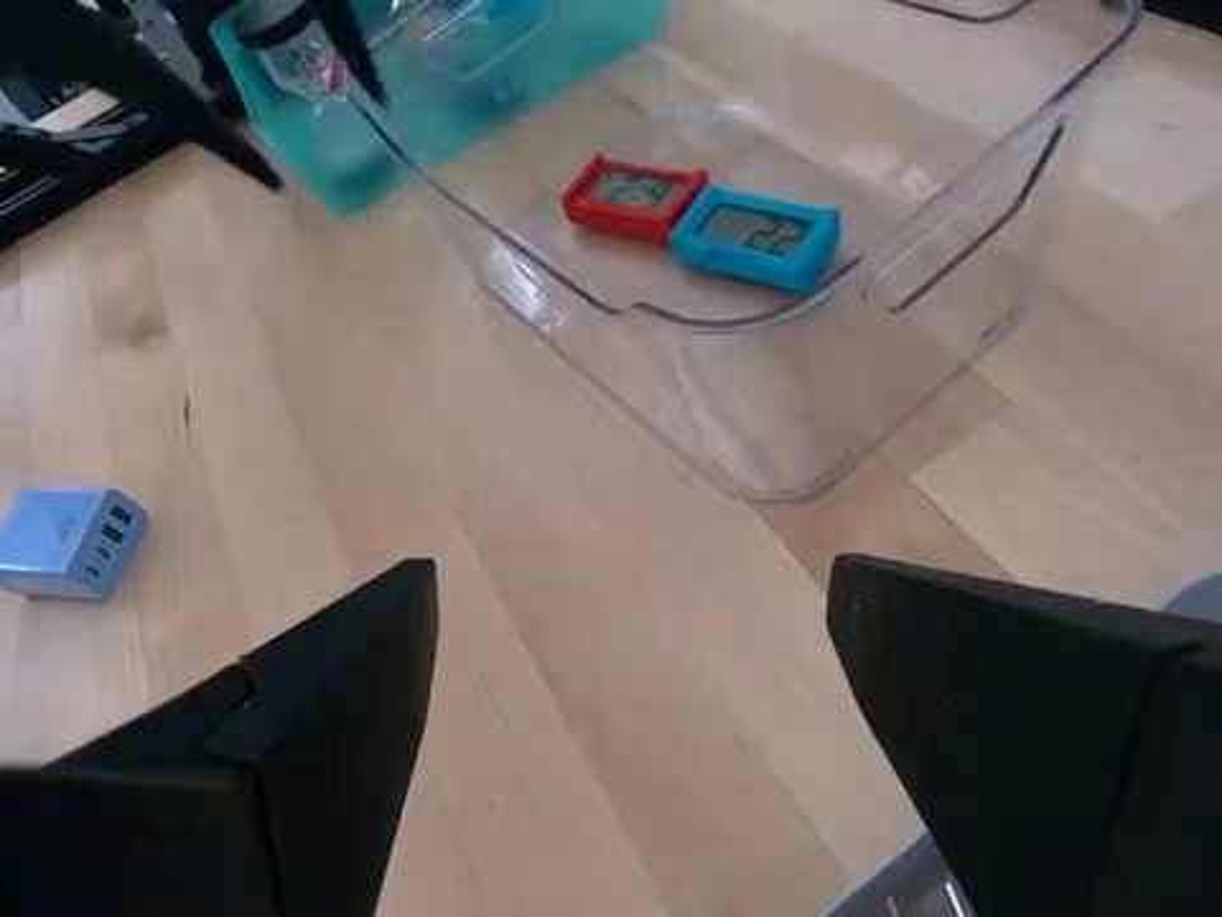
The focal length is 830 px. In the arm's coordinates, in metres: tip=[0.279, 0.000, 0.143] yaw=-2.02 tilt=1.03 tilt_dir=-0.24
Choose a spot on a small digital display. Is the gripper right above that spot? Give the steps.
Small digital display: at (759, 230)
Spot straight below the gripper: (794, 843)
Offset right in the image ≈ 0.024 m (measured in the arm's xy plane; from this camera angle, the point appears left of the landing spot)
Offset up in the image ≈ 0.231 m
Image right, in the arm's axes = (cos(yaw), sin(yaw)) = (cos(-2.02), sin(-2.02)) = (-0.434, -0.901)
Image up, in the arm's axes = (-sin(yaw), cos(yaw)) = (0.901, -0.434)
Move = offset right * image right + offset up * image up = 0.024 * (-0.434, -0.901) + 0.231 * (0.901, -0.434) = (0.198, -0.122) m
New position = tip + move = (0.279, 0.000) + (0.198, -0.122) = (0.477, -0.122) m
Length of the move = sqrt(0.198^2 + (-0.122)^2) = 0.233 m
Lined up (within 0.02 m)? 0.233 >= 0.02, so no
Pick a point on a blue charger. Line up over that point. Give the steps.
Blue charger: at (57, 551)
Spot straight below the gripper: (794, 843)
Offset right in the image ≈ -0.288 m
Offset up in the image ≈ 0.127 m
Image right, in the arm's axes = (cos(yaw), sin(yaw)) = (cos(-2.02), sin(-2.02)) = (-0.434, -0.901)
Image up, in the arm's axes = (-sin(yaw), cos(yaw)) = (0.901, -0.434)
Move = offset right * image right + offset up * image up = -0.288 * (-0.434, -0.901) + 0.127 * (0.901, -0.434) = (0.239, 0.204) m
New position = tip + move = (0.279, 0.000) + (0.239, 0.204) = (0.518, 0.204) m
Length of the move = sqrt(0.239^2 + 0.204^2) = 0.314 m
Lined up before moving (within 0.02 m)? 0.314 >= 0.02, so no
